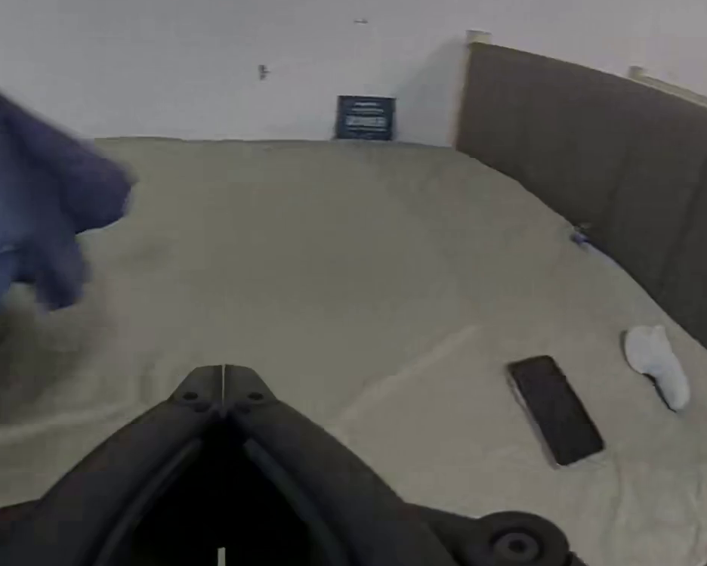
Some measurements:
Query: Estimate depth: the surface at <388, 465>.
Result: About 380 mm
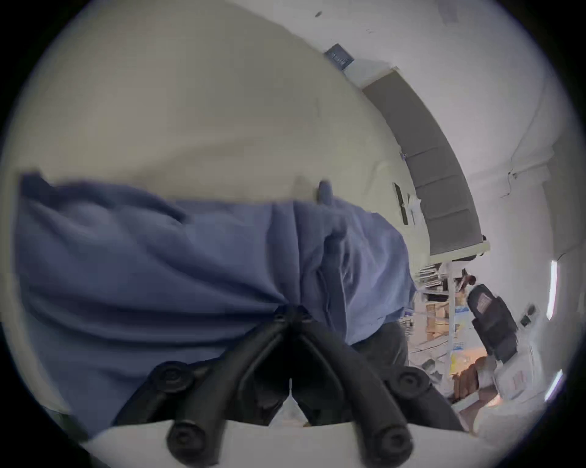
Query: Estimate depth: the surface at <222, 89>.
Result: About 129 mm
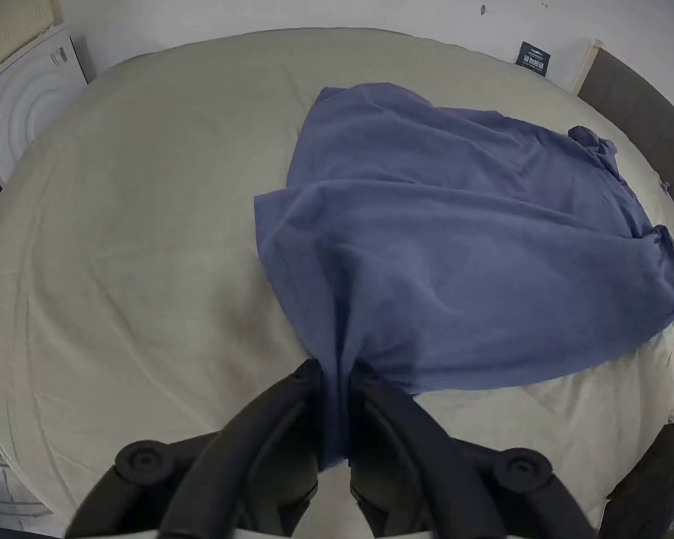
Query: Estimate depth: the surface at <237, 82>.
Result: About 299 mm
